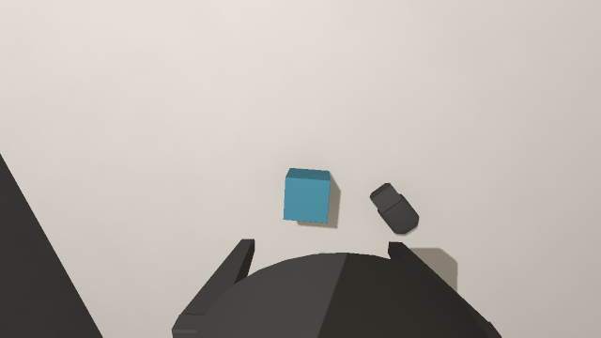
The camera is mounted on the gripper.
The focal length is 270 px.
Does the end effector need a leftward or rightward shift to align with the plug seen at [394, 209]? Right
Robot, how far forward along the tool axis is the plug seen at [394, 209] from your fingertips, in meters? 0.101 meters
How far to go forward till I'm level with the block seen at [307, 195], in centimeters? 9.0 centimeters
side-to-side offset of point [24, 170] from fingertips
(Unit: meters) 0.292 meters left
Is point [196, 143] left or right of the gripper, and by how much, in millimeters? 110 millimeters left
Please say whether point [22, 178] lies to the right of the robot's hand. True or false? False
